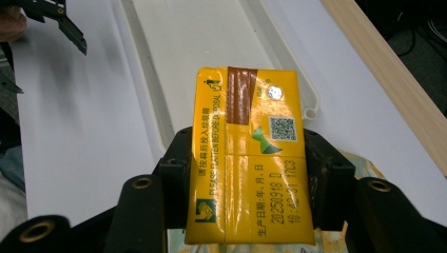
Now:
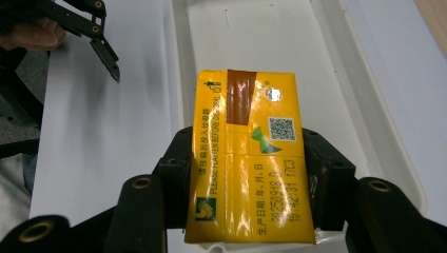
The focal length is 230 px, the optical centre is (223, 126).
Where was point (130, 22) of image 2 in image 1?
[83, 14]
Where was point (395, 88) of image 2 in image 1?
[298, 38]
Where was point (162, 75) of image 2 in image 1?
[120, 51]
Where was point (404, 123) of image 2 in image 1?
[307, 61]
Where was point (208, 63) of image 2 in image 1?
[156, 37]
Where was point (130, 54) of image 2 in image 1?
[88, 38]
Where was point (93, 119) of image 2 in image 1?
[65, 93]
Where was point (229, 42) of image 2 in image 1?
[171, 20]
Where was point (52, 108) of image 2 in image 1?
[24, 89]
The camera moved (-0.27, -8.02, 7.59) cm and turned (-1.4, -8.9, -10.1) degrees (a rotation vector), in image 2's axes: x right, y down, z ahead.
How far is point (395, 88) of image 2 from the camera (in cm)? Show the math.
In image 1: (298, 38)
Lens distortion: small
Corrected for the turn = (298, 38) rotated by (1.4, 8.9, 10.1) degrees = (357, 44)
Shift in y = 44 - 88 = -44 px
Pixels from centre = 44 - 126 = -82 px
Depth = (focal length · move down - pixels from centre · move ahead) / shift = (230 · (-8.02) - (-82) · 7.59) / (-44) = (-1844.6 - (-622.38)) / (-44) = -1222.22 / (-44) = 27.8 cm
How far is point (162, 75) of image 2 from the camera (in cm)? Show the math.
In image 1: (120, 51)
Lens distortion: small
Corrected for the turn = (120, 51) rotated by (1.4, 8.9, 10.1) degrees = (174, 35)
Shift in y = 35 - 75 = -40 px
Pixels from centre = 35 - 126 = -91 px
Depth = (focal length · move down - pixels from centre · move ahead) / shift = (230 · (-8.02) - (-91) · 7.59) / (-40) = (-1844.6 - (-690.69)) / (-40) = -1153.91 / (-40) = 28.8 cm
